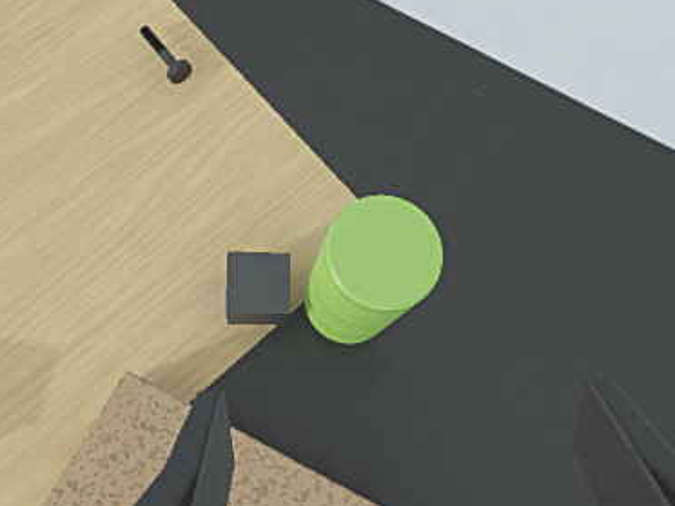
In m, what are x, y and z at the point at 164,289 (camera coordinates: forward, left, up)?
(0.264, 0.075, -0.016)

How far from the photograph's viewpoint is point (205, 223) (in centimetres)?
27.5

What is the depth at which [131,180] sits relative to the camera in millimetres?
276

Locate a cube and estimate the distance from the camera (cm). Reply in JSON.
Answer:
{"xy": [258, 287], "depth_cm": 24.5}

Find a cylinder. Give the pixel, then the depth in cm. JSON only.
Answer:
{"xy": [372, 267], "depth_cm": 20.0}

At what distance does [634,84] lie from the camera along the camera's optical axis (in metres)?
1.421

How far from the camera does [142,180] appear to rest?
277mm

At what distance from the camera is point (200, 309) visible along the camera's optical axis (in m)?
0.264

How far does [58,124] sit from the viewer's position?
279mm

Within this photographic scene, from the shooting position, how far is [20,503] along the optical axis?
0.232 m

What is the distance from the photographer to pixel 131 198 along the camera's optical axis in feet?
0.898

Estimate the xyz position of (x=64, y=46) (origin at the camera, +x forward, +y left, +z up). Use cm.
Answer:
(29.0, 12.4, 9.3)

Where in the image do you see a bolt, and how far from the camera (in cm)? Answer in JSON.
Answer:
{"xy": [175, 68], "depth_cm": 28.2}
